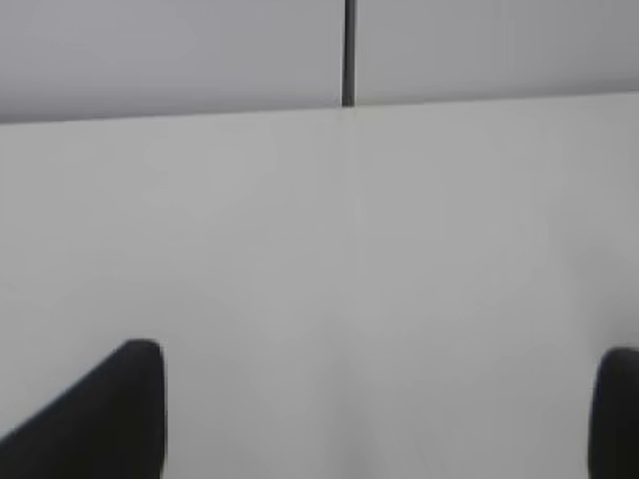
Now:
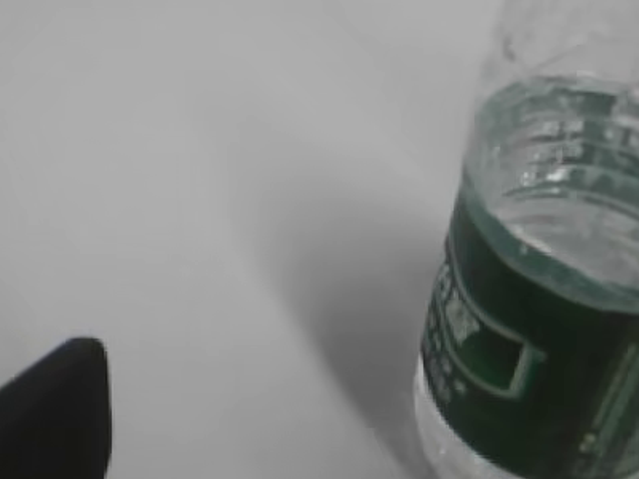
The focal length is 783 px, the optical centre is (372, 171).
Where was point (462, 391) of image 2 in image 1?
out of view
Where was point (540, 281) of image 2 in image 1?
out of view
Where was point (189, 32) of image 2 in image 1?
[561, 189]
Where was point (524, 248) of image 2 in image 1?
out of view
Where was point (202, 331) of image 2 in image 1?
[561, 404]
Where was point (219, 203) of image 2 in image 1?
[576, 322]
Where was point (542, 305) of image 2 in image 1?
out of view
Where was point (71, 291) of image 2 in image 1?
[481, 357]
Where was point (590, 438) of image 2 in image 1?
on the gripper
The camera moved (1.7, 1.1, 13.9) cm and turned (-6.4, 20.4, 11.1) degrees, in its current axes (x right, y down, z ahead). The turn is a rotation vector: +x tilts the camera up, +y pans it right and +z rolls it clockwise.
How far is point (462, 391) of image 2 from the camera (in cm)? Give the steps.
In image 1: out of view, so can't triangulate
Depth ~ 15.7 cm
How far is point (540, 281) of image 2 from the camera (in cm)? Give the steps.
In image 1: out of view, so can't triangulate
Depth ~ 13.1 cm
